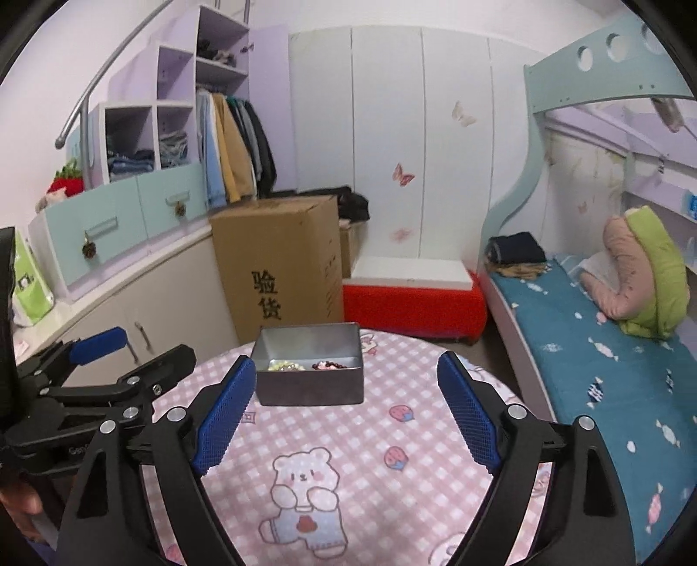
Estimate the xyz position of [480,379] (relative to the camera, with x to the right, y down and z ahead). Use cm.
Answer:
(20.1, 13.1, 34.5)

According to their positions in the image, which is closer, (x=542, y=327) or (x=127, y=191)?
(x=127, y=191)

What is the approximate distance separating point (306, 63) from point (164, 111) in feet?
2.91

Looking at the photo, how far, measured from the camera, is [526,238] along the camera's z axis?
1.22m

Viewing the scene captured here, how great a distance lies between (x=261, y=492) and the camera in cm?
22.1

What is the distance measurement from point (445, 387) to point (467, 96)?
1.62m

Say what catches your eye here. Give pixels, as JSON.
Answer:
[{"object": "jewelry", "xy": [333, 365]}]

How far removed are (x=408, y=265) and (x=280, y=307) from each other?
0.80 m

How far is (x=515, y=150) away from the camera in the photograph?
1162 millimetres

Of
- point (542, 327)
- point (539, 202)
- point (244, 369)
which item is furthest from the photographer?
point (539, 202)

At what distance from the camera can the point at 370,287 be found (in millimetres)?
1389

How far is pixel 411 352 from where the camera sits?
0.42 m

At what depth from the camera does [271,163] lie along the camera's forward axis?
53.66 inches

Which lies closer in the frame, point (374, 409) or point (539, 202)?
point (374, 409)

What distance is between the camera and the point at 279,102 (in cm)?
124.8

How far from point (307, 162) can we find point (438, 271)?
984mm

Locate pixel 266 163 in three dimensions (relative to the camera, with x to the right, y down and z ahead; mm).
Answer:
(-422, -694, 1316)

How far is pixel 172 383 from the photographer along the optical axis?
11.4 cm
